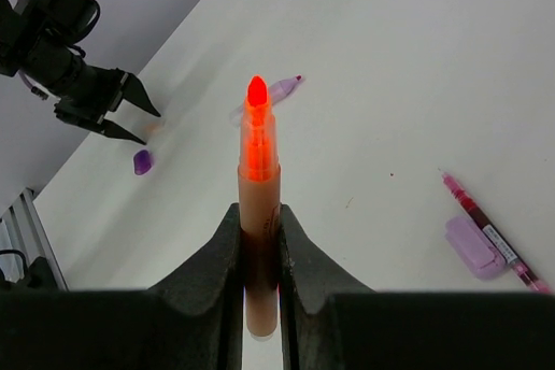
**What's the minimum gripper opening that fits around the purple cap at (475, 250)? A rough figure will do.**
approx. 22 mm

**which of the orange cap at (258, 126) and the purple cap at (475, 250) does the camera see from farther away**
the purple cap

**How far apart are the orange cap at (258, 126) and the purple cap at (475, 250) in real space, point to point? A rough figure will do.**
approx. 256 mm

